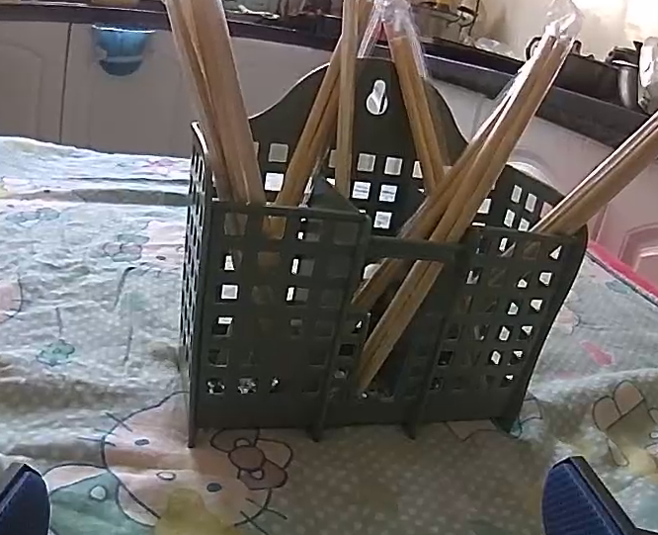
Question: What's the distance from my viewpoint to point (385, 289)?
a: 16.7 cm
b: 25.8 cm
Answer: b

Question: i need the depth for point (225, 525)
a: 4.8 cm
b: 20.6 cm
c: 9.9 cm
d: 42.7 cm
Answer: b

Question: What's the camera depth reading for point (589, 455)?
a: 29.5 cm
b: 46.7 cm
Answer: a

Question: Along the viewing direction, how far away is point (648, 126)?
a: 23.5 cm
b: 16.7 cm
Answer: a

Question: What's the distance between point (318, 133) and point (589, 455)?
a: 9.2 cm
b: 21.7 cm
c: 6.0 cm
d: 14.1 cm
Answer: b

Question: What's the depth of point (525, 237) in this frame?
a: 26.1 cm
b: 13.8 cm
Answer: a

